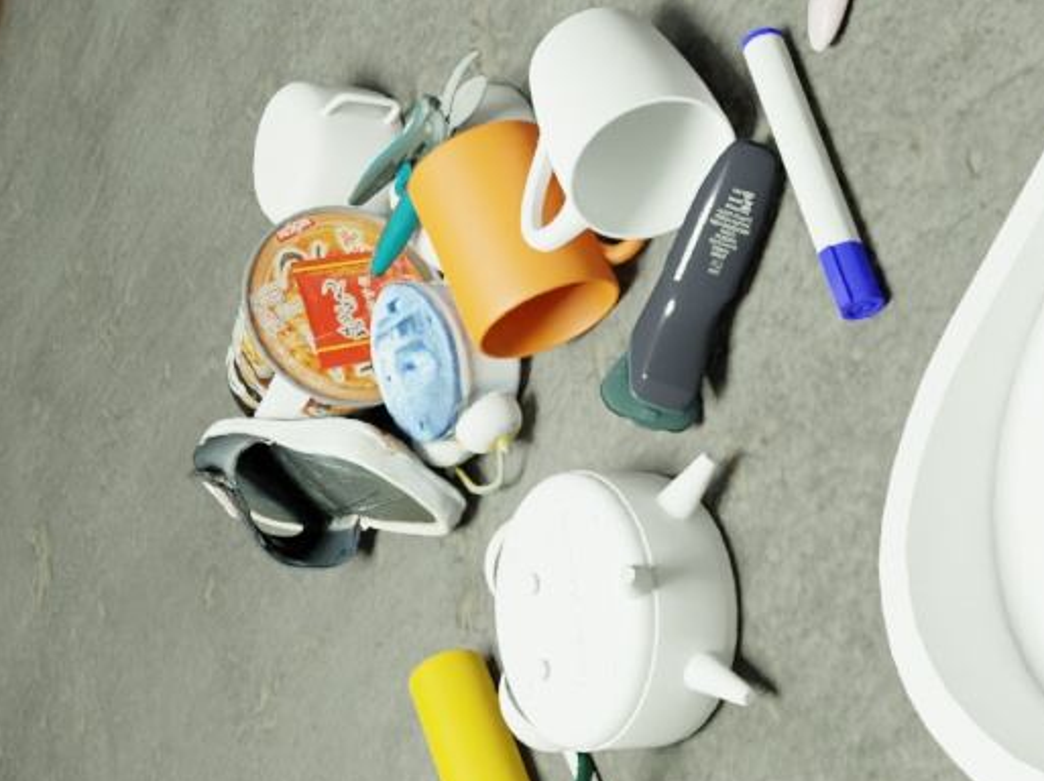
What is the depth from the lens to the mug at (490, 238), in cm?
94.1
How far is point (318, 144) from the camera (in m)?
1.137
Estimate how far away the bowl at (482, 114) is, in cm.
104.9
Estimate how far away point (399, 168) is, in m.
1.007
